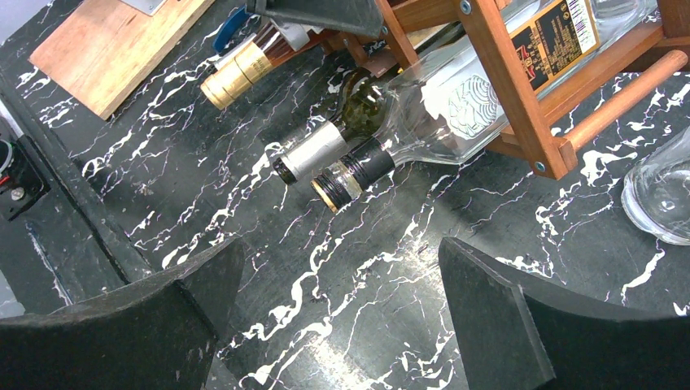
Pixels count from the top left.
How far does the wine bottle seen at [264, 53] lie from the point of view of this shot? 30.5 centimetres.
Does the wine bottle seen at [264, 53] lie on the left-hand or right-hand side of the gripper? Left.
